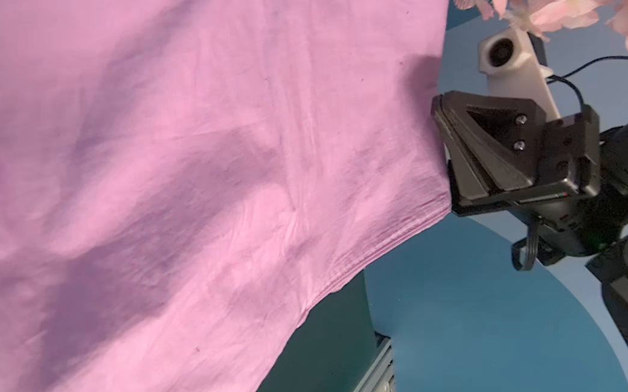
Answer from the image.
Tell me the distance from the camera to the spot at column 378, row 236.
approximately 310 millimetres

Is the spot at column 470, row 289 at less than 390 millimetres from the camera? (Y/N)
N

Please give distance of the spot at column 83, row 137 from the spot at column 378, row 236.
approximately 224 millimetres

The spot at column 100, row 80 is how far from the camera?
approximately 130 millimetres

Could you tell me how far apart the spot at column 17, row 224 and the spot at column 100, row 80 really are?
approximately 52 millimetres

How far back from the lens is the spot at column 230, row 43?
approximately 177 millimetres

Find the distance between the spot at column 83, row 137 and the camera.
approximately 129 millimetres

